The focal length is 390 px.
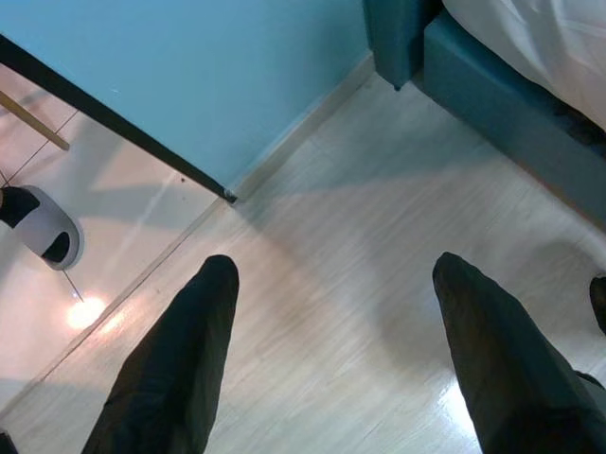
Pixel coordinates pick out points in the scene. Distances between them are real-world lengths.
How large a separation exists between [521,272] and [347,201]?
33.6 cm

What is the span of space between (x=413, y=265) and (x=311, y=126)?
1.089 feet

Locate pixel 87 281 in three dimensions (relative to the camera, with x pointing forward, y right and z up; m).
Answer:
(0.895, -0.505, -0.130)

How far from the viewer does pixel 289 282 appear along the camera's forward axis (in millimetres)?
770

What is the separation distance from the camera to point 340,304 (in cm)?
73.2

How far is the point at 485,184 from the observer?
707 millimetres

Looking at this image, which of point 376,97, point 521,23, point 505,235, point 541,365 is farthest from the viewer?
point 376,97

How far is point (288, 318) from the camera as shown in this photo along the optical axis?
75.5 centimetres

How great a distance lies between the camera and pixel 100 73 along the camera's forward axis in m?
0.422

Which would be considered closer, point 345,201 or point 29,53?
point 29,53

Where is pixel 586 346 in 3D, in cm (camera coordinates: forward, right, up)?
(61.6, 45.8, -19.6)

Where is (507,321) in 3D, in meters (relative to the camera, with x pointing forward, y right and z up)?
(0.073, 0.039, -0.018)

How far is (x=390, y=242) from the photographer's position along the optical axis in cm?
73.0

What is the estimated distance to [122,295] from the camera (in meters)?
0.854

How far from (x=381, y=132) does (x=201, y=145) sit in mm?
370

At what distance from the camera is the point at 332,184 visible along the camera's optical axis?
0.789 meters

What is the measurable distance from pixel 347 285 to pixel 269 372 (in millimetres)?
228

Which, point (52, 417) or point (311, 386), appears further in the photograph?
point (52, 417)

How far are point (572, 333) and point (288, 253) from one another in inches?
20.23

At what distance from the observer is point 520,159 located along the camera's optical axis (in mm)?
710

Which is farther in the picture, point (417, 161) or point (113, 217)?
point (113, 217)

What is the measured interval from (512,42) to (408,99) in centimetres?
29.3

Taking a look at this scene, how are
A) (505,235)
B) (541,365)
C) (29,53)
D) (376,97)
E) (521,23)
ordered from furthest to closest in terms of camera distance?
(376,97) > (505,235) > (521,23) > (29,53) > (541,365)
